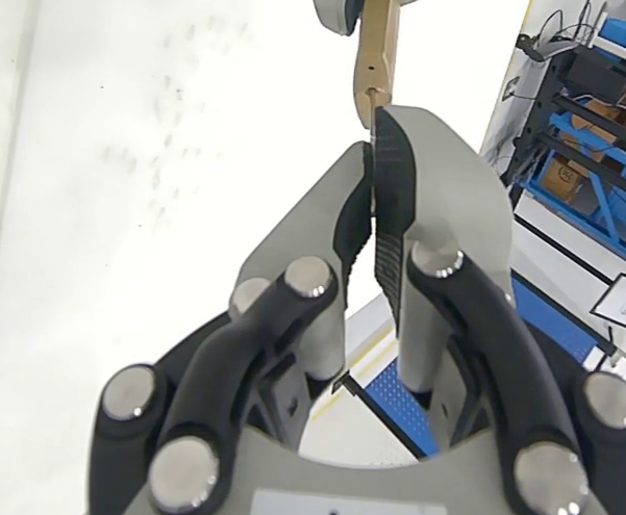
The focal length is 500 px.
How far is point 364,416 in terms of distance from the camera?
314.2 centimetres

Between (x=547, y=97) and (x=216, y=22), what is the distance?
2.55 meters

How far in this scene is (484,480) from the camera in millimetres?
69

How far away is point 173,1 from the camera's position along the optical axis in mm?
222

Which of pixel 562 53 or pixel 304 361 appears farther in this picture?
pixel 562 53

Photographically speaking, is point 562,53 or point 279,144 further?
point 562,53

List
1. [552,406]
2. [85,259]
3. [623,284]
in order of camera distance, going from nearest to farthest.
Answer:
[552,406]
[85,259]
[623,284]

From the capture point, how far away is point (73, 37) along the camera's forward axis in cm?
20.9

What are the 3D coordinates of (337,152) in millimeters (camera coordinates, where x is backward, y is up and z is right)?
(-405, 86, 24)

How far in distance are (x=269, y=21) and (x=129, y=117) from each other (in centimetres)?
9.4

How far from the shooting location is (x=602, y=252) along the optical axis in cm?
301.5

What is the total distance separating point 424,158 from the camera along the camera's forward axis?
0.335 ft

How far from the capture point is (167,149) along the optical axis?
11.25 inches

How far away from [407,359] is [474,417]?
0.063ft

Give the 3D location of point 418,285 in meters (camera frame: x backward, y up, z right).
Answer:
(-0.087, -0.005, 0.019)

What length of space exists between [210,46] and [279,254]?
0.20 m

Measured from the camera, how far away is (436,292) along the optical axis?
8.5cm
